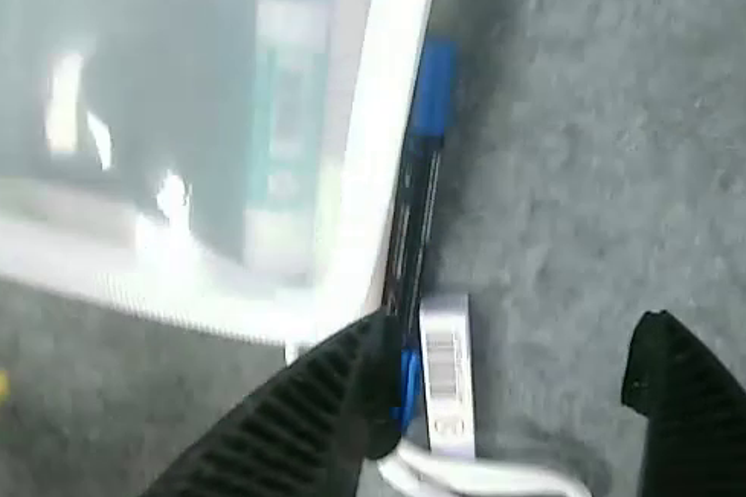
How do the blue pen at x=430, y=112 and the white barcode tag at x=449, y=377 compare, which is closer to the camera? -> blue pen
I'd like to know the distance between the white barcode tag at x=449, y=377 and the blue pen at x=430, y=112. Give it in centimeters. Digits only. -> 8.7
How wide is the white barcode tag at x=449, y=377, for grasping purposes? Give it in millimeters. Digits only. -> 16
